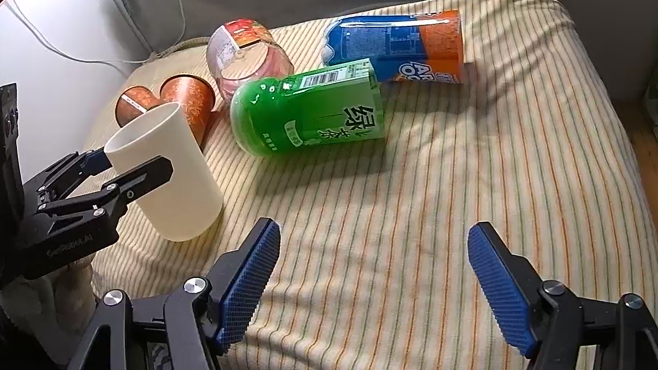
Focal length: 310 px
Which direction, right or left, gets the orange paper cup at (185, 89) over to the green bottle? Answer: right
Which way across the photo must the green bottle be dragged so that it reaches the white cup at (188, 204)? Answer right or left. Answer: left
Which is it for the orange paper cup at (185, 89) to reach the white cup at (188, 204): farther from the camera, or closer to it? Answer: closer
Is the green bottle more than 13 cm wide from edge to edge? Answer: no
